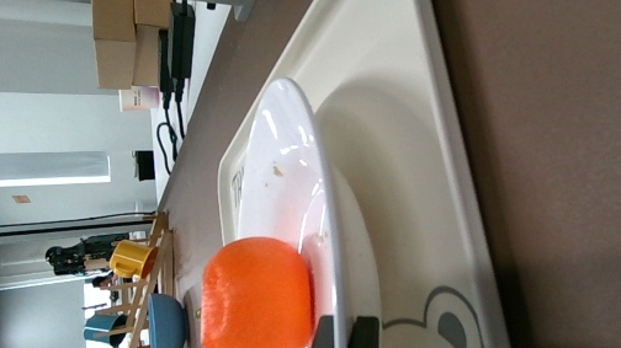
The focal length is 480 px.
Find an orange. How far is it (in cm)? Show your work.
Location: (258, 305)
Opposite edges: (202, 306), (312, 306)
Span in the image = 312 - 202 = 110 px
Physical span ≈ 5.5 cm
Depth = focal length · physical span / span in the image = 480 · 5.5 / 110 = 24.0 cm
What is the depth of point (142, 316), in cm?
102.6
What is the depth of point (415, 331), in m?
0.201
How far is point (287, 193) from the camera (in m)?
0.273
